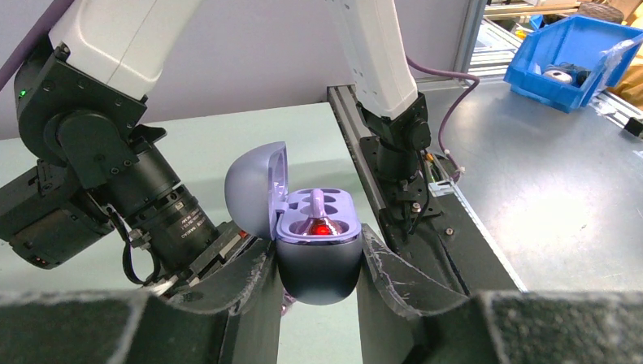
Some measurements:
**Question:** Pick the farther one: the point at (x=351, y=360) or the point at (x=45, y=44).
**Answer:** That would be the point at (x=351, y=360).

**Question:** Pick the farther one: the point at (x=532, y=46) or the point at (x=519, y=171).
**Answer:** That would be the point at (x=532, y=46).

**Question:** Give me the depth of the point at (x=306, y=22). (Unit: inches) Roughly is fine.
**Answer:** 27 inches.

**Question:** The point at (x=351, y=360) from the point at (x=45, y=44), distance in inches? Roughly is fine.
**Answer:** Approximately 14 inches.

**Question:** Estimate how far from the lens the point at (x=410, y=18) is. (Unit: inches) Roughly is fine.
**Answer:** Approximately 28 inches.

**Question:** From where this photo was taken, how far away is the point at (x=8, y=109) in inches? Roughly is fine.
**Answer:** Looks like 27 inches.

**Question:** Calculate the distance from the point at (x=8, y=109) to the point at (x=532, y=46). (Unit: inches) Roughly is fine.
**Answer:** Just about 42 inches.

